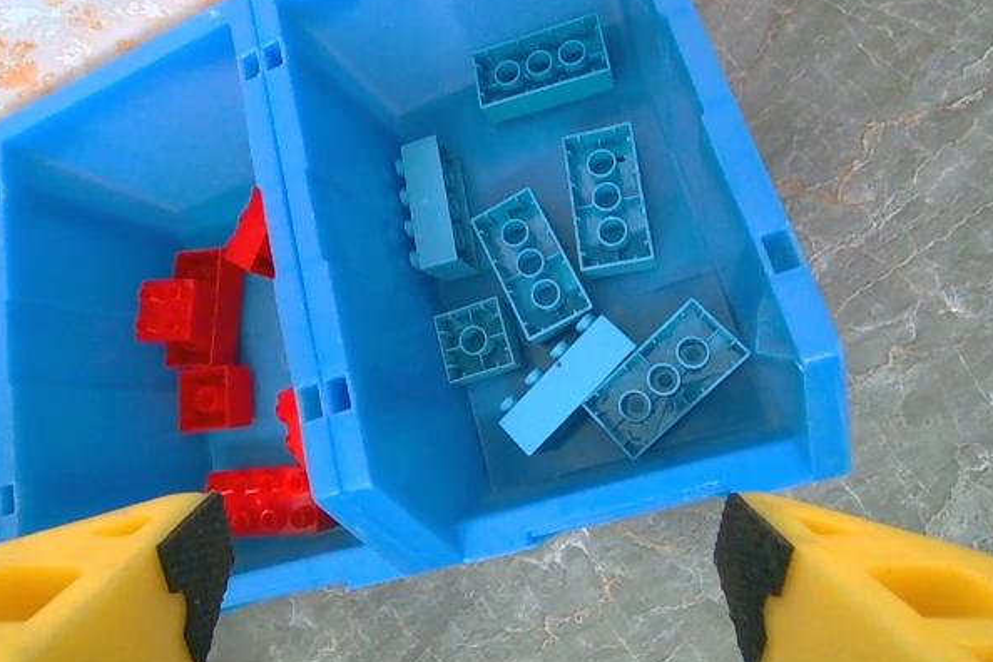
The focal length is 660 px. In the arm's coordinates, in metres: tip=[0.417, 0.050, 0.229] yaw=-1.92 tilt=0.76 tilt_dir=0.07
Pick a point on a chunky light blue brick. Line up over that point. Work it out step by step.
Chunky light blue brick: pixel (691, 353)
Spot straight below the gripper: (630, 464)
Offset right in the picture ≈ 0.024 m
Offset up in the picture ≈ 0.043 m
Picture right, in the arm's axes = (cos(yaw), sin(yaw)) = (cos(-1.92), sin(-1.92)) = (-0.342, -0.940)
Picture up, in the arm's axes = (-sin(yaw), cos(yaw)) = (0.940, -0.342)
Move = offset right * picture right + offset up * picture up = 0.024 * (-0.342, -0.940) + 0.043 * (0.940, -0.342) = (0.032, -0.037) m
New position = tip + move = (0.417, 0.050) + (0.032, -0.037) = (0.449, 0.013) m
Distance to move = sqrt(0.032^2 + (-0.037)^2) = 0.049 m
Already lined up (within 0.02 m)? 0.049 >= 0.02, so no
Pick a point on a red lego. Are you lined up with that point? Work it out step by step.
Red lego: pixel (268, 500)
Spot straight below the gripper: (630, 464)
Offset right in the picture ≈ -0.174 m
Offset up in the picture ≈ -0.021 m
Picture right, in the arm's axes = (cos(yaw), sin(yaw)) = (cos(-1.92), sin(-1.92)) = (-0.342, -0.940)
Picture up, in the arm's axes = (-sin(yaw), cos(yaw)) = (0.940, -0.342)
Move = offset right * picture right + offset up * picture up = -0.174 * (-0.342, -0.940) + (-0.021) * (0.940, -0.342) = (0.040, 0.171) m
New position = tip + move = (0.417, 0.050) + (0.040, 0.171) = (0.457, 0.221) m
Distance to move = sqrt(0.040^2 + 0.171^2) = 0.176 m
Lined up (within 0.02 m)? 0.176 >= 0.02, so no
